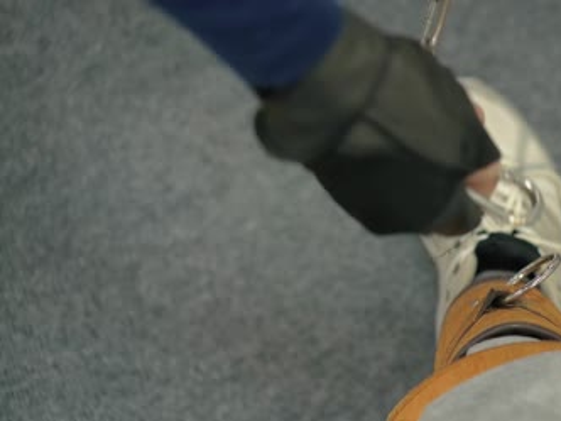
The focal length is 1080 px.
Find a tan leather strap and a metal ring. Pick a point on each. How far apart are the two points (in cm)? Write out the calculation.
Tan leather strap: at (499, 318), depth ≈ 85.9 cm
Metal ring: at (538, 278), depth ≈ 86.6 cm
Difference across the image ≈ 4.5 cm
Depth difference = 86.6 - 85.9 = 0.7 cm
Straight-line distance = √(difference across the image² + depth difference²) = √(4.5² + 0.7²) = 4.6 cm
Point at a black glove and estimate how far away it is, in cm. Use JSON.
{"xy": [382, 132], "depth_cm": 68.3}
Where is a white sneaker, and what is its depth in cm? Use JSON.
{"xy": [512, 207], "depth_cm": 102.1}
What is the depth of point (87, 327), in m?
1.069
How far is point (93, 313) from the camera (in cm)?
107.1
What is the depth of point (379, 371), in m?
1.061
